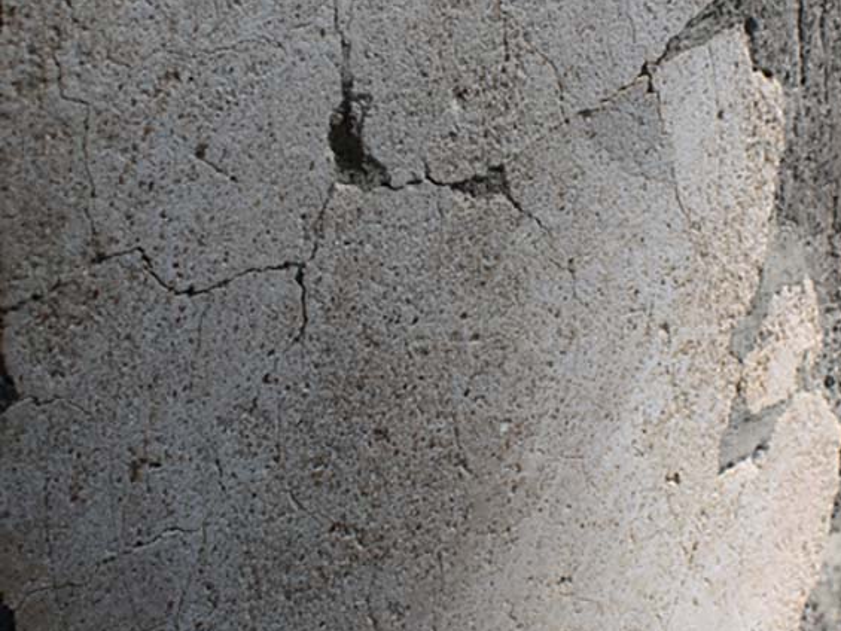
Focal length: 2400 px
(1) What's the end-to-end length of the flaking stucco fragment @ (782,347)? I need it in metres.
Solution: around 0.07 m
